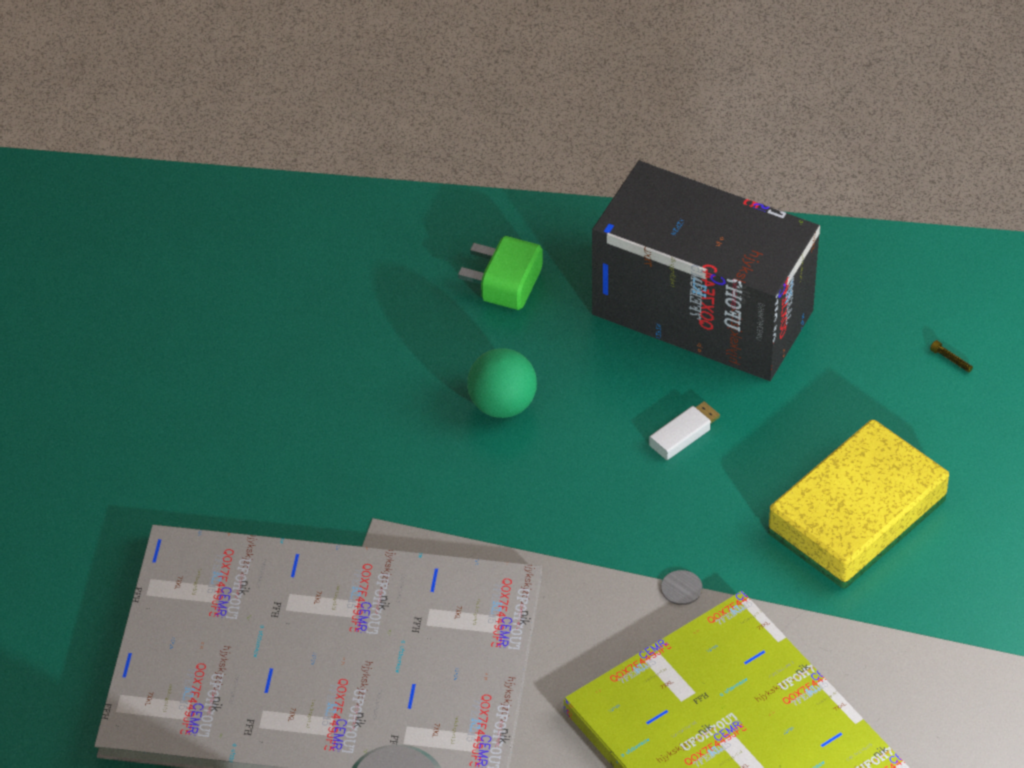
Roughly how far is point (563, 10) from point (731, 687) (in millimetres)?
1505

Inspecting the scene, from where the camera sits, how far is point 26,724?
200.0 centimetres

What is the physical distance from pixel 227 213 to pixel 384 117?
3.487ft

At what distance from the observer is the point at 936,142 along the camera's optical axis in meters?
3.273

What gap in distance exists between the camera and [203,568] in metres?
2.054

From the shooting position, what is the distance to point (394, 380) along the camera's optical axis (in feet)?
7.090

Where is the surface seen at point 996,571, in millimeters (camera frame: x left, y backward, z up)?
(-288, -2059, -111)

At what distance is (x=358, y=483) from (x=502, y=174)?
46.36 inches

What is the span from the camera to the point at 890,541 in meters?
2.063

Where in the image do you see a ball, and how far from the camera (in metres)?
[502, 383], 2.109 metres

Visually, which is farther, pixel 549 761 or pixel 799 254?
pixel 799 254

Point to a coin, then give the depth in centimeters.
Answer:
[681, 587], 205.2 centimeters

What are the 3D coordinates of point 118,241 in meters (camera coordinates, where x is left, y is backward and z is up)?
(0.254, -2.240, 0.092)

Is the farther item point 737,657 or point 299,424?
point 299,424

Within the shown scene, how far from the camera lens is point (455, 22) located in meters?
3.386

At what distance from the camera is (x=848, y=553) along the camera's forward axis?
6.678 ft

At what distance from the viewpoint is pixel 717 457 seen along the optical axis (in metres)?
2.118

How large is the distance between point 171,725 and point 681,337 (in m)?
0.418
